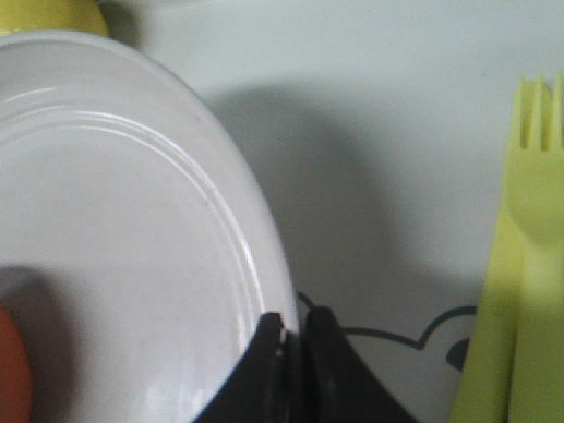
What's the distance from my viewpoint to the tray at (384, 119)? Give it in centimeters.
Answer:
21.0
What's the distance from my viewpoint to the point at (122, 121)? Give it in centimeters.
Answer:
16.7
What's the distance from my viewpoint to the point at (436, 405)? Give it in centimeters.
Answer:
16.6
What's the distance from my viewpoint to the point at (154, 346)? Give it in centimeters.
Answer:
15.6
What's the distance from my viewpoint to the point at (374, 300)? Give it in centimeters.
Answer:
18.7
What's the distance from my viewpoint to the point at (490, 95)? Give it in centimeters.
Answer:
19.3
